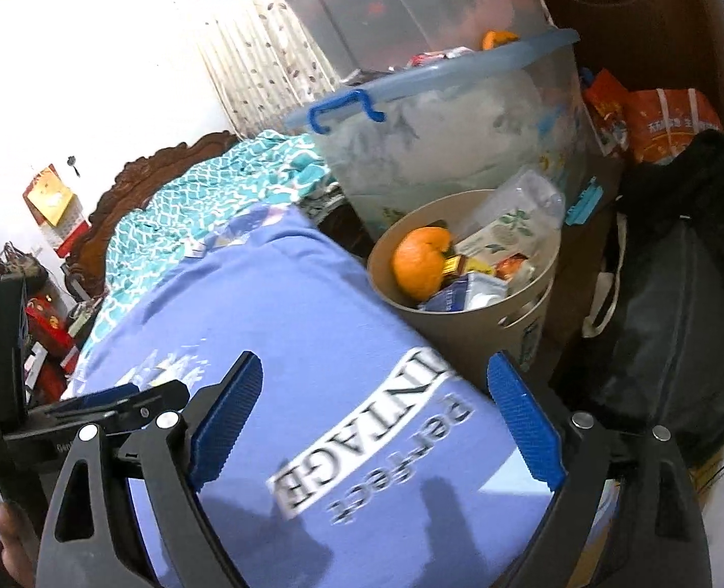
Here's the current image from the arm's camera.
Quick one: depth of the surface at (306, 211)? Report lengths in cm. Approximately 66 cm.
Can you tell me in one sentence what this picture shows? A gripper with blue-padded fingers is held over a blue printed cloth in a cluttered bedroom, with a bin of odds and ends, a clear plastic storage box and a carved wooden headboard nearby.
how far away is the surface at (370, 320) from the camera in this shot
Report lengths in cm. It's about 26 cm away.
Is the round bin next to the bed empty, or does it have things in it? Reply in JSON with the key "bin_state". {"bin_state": "has things in it"}
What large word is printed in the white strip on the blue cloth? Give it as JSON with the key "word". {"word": "VINTAGE"}
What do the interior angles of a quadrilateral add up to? They add up to 360 degrees.
